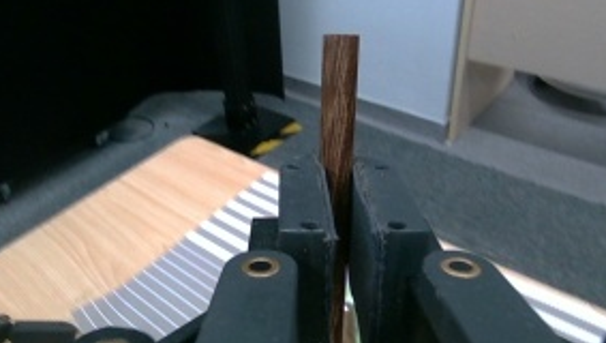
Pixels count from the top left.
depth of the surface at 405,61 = 5.3ft
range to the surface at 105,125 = 5.6ft
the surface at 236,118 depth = 5.8ft
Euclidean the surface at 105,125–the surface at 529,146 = 5.0ft
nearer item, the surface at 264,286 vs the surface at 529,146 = The surface at 264,286
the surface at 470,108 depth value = 5.5ft
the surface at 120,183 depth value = 2.1ft
